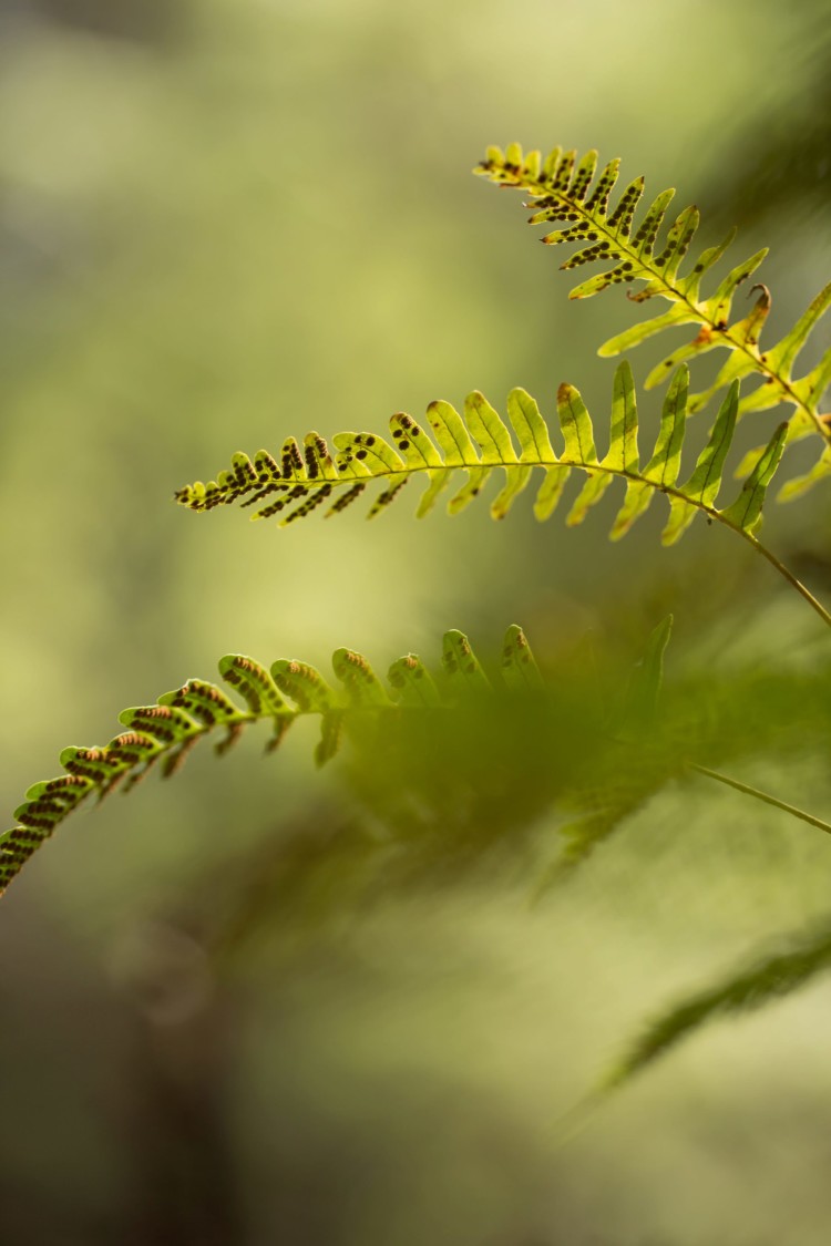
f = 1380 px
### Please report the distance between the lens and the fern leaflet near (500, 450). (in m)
0.367 m

